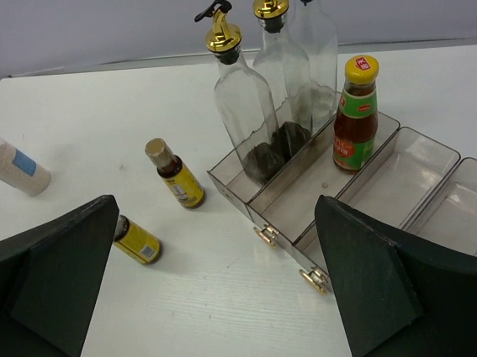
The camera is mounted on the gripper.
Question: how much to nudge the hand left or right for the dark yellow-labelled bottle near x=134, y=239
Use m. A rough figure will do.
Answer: Left 0.10 m

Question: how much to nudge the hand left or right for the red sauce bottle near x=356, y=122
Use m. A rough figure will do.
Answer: Right 0.17 m

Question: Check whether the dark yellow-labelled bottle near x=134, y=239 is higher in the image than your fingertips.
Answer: No

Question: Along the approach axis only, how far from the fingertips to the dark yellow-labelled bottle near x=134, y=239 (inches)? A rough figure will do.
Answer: 5 in

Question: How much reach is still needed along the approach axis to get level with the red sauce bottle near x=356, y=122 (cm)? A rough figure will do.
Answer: 20 cm

